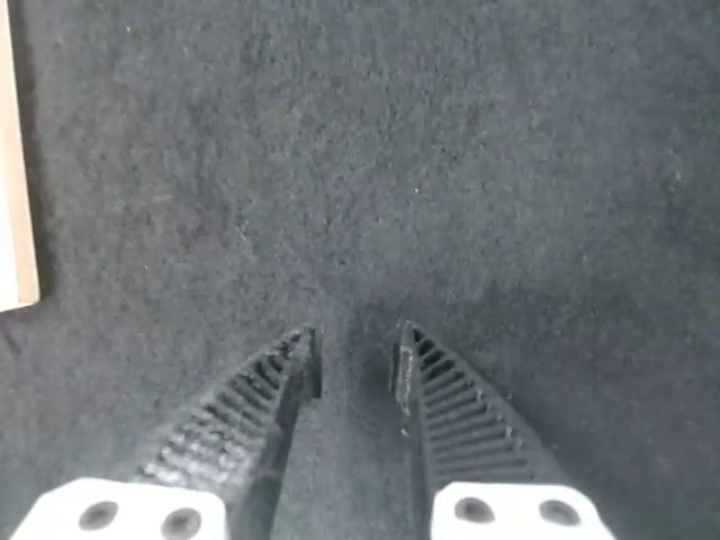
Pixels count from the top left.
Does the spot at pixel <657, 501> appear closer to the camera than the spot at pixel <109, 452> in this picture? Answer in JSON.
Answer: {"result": true}
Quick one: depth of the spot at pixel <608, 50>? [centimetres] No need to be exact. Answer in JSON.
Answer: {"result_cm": 13}
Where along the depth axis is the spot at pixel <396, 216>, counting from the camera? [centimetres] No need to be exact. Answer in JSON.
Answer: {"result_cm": 14}
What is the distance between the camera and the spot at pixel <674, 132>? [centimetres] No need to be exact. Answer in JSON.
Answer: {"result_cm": 13}
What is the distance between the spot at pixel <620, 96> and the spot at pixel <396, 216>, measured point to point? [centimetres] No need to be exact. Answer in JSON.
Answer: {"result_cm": 6}
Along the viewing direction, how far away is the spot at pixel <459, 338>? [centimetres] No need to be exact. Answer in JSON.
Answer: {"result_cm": 13}
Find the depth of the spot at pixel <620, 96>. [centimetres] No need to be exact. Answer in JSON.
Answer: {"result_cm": 13}
